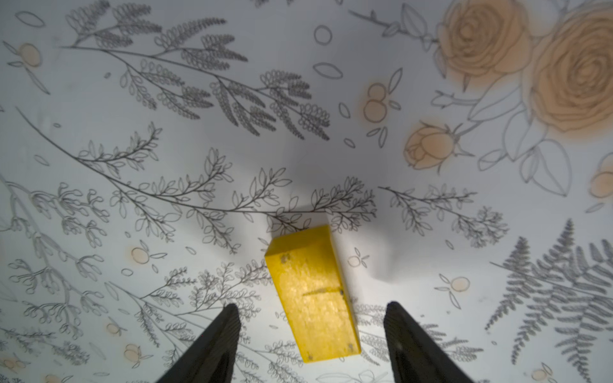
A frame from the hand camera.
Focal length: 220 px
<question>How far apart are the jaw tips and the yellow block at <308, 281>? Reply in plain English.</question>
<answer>From the fingertips, the distance to the yellow block at <308, 281> comes to 0.6 in.</answer>
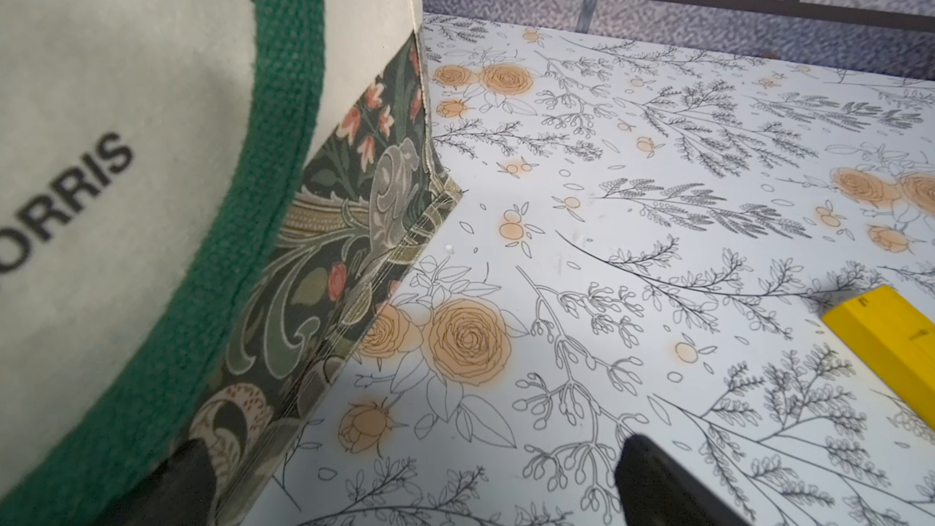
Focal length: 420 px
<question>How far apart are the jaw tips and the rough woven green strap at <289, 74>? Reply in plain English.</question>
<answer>From the fingertips, the distance to the rough woven green strap at <289, 74> comes to 3.4 in.</answer>
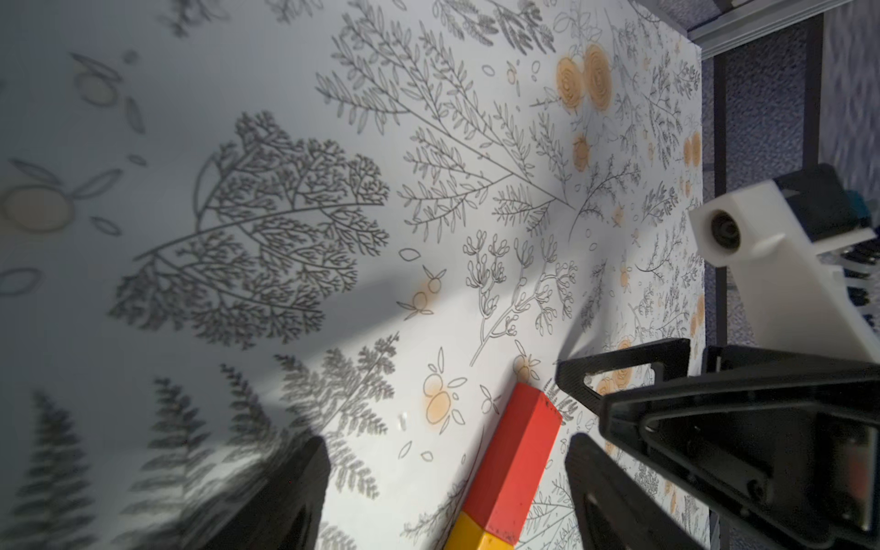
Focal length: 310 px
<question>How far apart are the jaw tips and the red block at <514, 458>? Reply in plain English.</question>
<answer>From the fingertips, the distance to the red block at <514, 458> comes to 2.5 in.</answer>
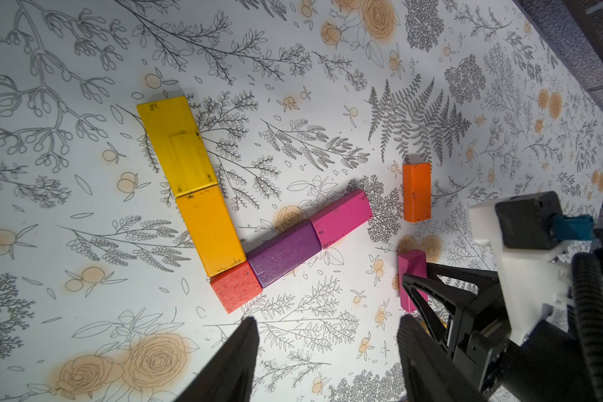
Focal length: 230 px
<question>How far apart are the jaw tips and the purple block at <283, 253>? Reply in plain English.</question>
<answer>From the fingertips, the distance to the purple block at <283, 253> comes to 4.2 in.</answer>
